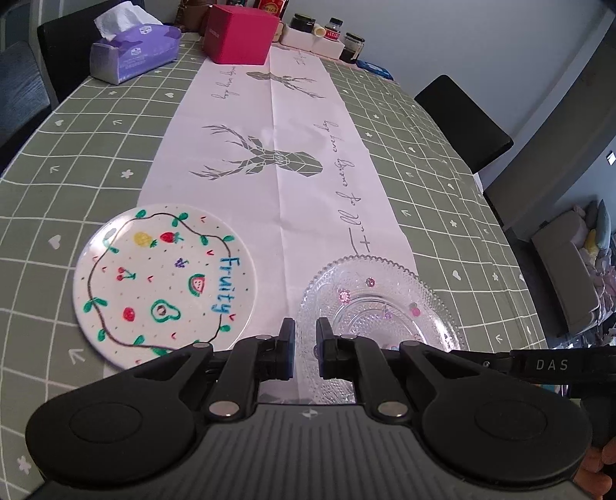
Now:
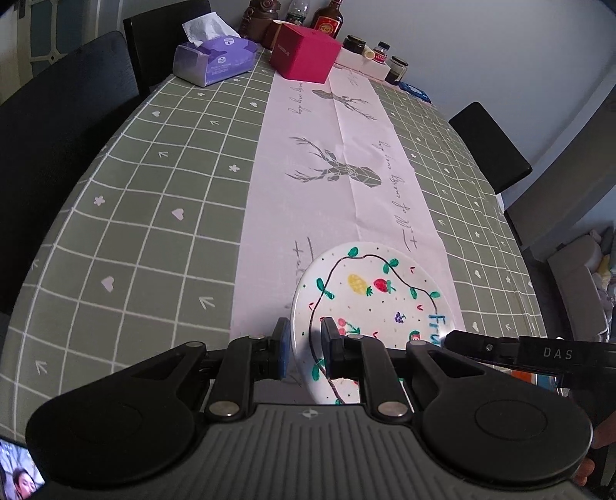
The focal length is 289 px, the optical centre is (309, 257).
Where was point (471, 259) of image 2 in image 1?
[447, 257]
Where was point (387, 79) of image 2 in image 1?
[342, 57]
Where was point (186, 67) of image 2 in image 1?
[100, 66]
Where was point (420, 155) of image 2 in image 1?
[378, 134]
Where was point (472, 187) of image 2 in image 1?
[444, 166]
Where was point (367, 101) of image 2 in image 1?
[314, 79]
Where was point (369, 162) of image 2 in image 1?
[307, 146]
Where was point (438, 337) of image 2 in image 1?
hidden
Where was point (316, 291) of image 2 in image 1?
hidden
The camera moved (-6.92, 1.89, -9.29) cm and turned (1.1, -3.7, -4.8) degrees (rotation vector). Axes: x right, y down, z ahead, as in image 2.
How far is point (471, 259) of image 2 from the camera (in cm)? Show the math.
Match in image 1: (447, 257)
Lens distortion: too large to triangulate
Depth by eye ≈ 43.7 cm
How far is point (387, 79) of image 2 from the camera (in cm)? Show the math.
Match in image 1: (342, 57)
Lens distortion: too large to triangulate
Depth by eye ≈ 85.3 cm
